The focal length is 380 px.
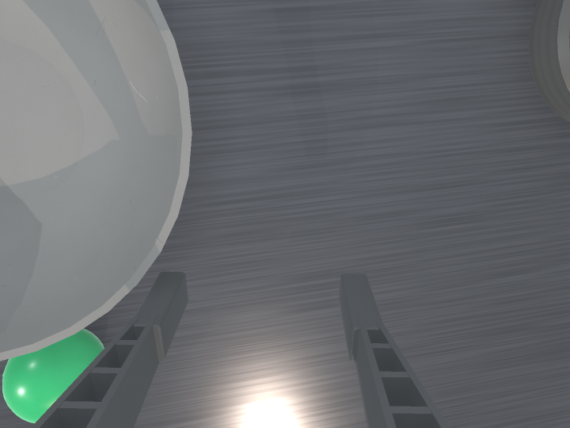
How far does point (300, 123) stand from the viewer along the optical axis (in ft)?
0.594

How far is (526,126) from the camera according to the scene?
0.651 ft

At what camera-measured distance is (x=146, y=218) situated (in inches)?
5.85

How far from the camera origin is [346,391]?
0.217 m

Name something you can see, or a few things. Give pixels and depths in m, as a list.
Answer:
- ball [47,373]: 0.151 m

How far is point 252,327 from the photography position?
0.655 ft

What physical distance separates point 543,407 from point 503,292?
8.8 centimetres

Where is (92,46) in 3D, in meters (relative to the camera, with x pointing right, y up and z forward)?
(-0.076, 0.066, 0.152)

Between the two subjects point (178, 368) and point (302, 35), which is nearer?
point (302, 35)

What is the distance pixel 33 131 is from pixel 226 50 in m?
0.088

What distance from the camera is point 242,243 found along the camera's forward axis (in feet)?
0.621

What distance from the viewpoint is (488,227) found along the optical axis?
0.682ft

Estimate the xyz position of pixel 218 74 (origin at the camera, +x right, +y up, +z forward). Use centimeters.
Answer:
(-3.0, 6.2, 17.1)

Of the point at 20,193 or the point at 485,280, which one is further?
the point at 485,280

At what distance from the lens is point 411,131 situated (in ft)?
0.623

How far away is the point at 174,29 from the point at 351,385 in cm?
20.1

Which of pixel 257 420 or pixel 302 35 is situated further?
pixel 257 420

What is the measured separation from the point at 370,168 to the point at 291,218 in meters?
0.046
